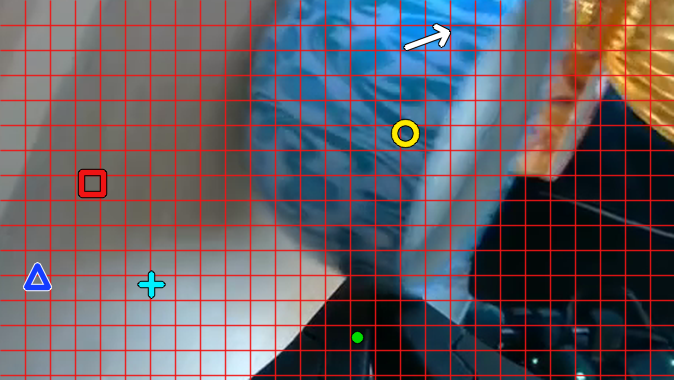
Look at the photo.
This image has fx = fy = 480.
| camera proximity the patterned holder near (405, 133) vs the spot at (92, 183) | the patterned holder near (405, 133) |
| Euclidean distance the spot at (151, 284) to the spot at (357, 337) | 10 inches |
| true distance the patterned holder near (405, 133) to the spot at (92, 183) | 8 inches |
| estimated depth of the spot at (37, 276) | 9 inches |
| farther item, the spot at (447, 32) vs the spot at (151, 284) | the spot at (151, 284) |
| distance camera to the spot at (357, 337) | 3 inches |
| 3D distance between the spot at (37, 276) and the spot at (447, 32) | 9 inches |
